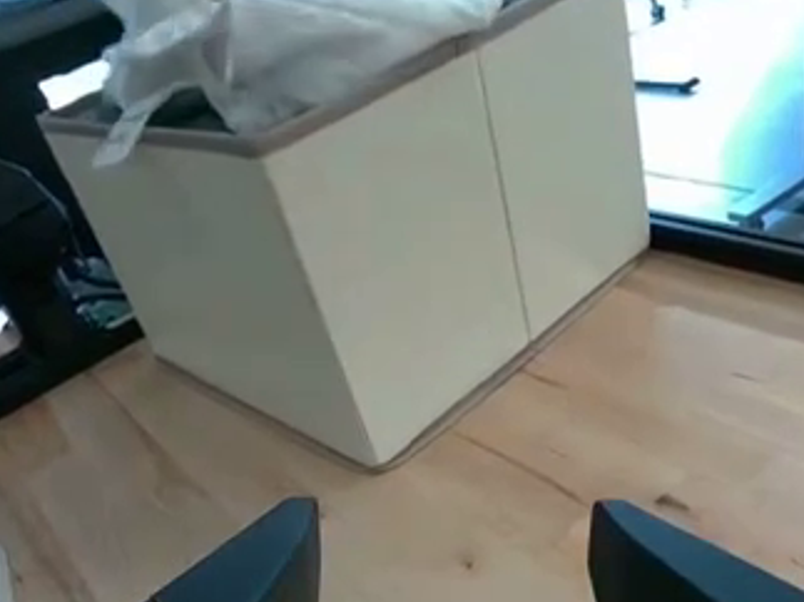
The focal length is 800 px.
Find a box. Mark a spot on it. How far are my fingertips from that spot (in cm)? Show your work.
Where the fingertips would meet: at (463, 532), depth ≈ 10.9 cm
Box: at (352, 252), depth ≈ 41.2 cm
Ahead = object depth - fingertip depth = 41.2 - 10.9 = 30.3 cm
Right of the fingertips ≈ -2.8 cm
Down from the fingertips ≈ -9.2 cm
Distance = √(ahead² + right² + down²) = √(30.3² + (-2.8)² + (-9.2)²) = 31.8 cm
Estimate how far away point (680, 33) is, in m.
3.911
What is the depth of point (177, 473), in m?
0.537
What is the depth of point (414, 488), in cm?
45.9
